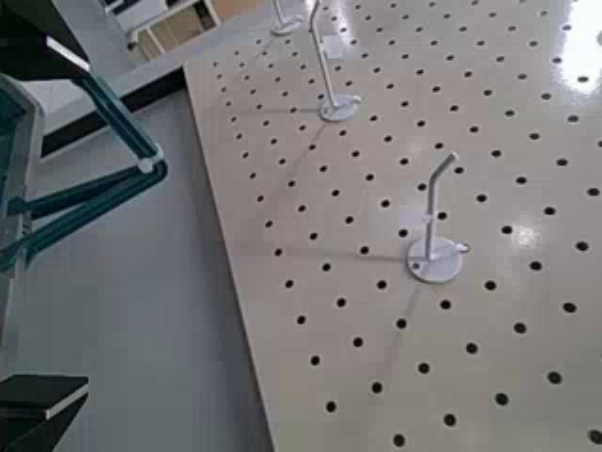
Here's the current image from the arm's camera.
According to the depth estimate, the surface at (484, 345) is two hundred thirty millimetres from the camera.
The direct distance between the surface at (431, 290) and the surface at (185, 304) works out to one hundred ninety-nine millimetres.
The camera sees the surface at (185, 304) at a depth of three hundred thirty-nine millimetres.
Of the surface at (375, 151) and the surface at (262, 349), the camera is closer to the surface at (262, 349).
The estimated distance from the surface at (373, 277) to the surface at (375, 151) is one hundred twelve millimetres.
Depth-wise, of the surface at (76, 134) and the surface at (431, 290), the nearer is the surface at (431, 290).
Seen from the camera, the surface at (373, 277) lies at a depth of two hundred seventy-one millimetres.
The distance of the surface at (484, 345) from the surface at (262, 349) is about one hundred thirty-four millimetres.
